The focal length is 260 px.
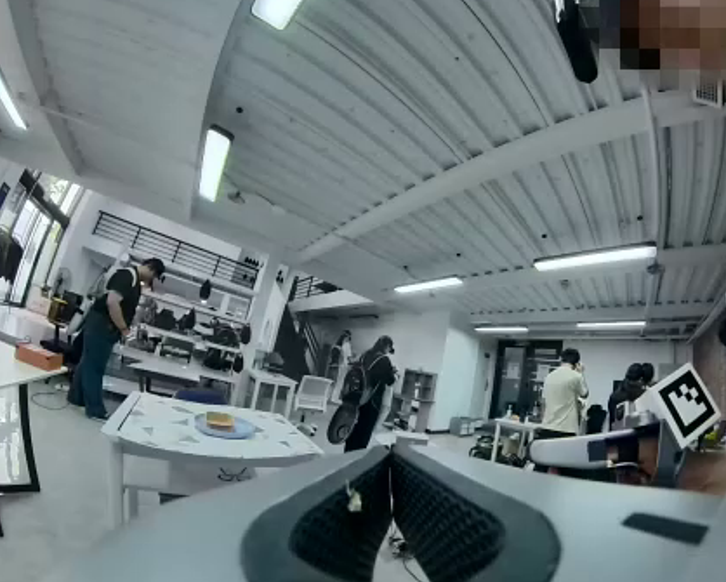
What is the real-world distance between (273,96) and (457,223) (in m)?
2.170

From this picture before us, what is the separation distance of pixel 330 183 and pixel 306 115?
82.9 cm

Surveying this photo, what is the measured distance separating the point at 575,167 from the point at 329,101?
1962 millimetres

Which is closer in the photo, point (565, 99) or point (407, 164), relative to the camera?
point (565, 99)

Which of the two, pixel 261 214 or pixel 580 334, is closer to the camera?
pixel 261 214

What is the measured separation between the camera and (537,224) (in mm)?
2393

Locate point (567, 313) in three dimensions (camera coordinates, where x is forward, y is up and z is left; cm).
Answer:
(409.8, -36.5, -382.1)

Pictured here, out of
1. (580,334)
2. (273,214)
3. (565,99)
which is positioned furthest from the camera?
(580,334)

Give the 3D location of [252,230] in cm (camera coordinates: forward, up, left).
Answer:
(412.4, 100.1, 179.3)

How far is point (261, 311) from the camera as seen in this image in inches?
160.41

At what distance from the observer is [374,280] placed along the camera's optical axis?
16.695 feet

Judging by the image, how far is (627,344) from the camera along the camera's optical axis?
3.901m

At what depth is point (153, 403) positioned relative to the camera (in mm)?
936

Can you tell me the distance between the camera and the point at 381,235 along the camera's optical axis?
3.468m

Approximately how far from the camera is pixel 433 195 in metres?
2.267

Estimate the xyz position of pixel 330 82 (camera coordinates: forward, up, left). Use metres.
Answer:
(1.589, 1.451, 0.243)

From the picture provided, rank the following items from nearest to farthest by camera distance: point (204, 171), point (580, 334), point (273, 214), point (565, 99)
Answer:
1. point (565, 99)
2. point (204, 171)
3. point (273, 214)
4. point (580, 334)

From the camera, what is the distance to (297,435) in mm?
1096

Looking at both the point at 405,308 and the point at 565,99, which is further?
the point at 405,308

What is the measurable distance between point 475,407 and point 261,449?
18.548 feet

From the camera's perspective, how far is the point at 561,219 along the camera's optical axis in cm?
219.7

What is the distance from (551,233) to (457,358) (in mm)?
3486

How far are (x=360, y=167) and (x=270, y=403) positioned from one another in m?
3.874
